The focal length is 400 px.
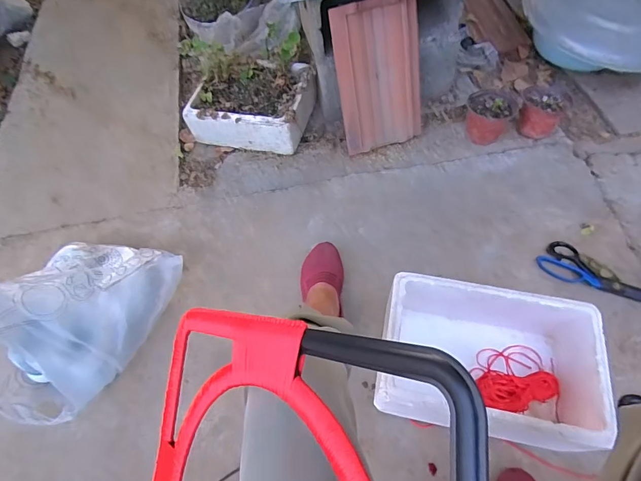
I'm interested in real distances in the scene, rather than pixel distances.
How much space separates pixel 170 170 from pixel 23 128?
0.508 meters

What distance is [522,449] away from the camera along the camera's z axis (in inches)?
27.15

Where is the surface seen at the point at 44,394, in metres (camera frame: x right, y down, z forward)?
(-0.552, 0.308, 0.790)

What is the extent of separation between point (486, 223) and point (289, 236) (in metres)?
0.463

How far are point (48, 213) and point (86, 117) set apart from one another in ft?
1.043

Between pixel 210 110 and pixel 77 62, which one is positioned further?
pixel 77 62

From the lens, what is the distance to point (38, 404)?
78.4 cm

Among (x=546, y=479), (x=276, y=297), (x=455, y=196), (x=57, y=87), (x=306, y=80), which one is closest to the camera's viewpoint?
(x=546, y=479)

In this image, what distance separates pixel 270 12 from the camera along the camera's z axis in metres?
1.259

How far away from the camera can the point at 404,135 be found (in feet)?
3.452

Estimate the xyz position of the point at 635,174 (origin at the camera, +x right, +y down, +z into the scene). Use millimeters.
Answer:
(771, -161, 968)

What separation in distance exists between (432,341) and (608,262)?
18.02 inches

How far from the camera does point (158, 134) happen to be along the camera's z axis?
3.671 ft

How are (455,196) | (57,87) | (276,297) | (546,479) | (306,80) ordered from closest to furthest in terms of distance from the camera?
(546,479) → (276,297) → (455,196) → (306,80) → (57,87)

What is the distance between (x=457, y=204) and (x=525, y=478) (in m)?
0.565

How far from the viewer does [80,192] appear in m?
1.039

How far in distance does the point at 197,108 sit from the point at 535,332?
0.957 metres

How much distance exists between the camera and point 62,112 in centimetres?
118.8

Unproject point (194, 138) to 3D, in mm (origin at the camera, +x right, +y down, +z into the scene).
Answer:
(-359, -291, 1130)

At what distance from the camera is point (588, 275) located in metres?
0.842

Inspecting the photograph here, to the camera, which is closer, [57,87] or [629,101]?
[629,101]

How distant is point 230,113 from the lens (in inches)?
40.11

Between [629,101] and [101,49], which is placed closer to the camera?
[629,101]
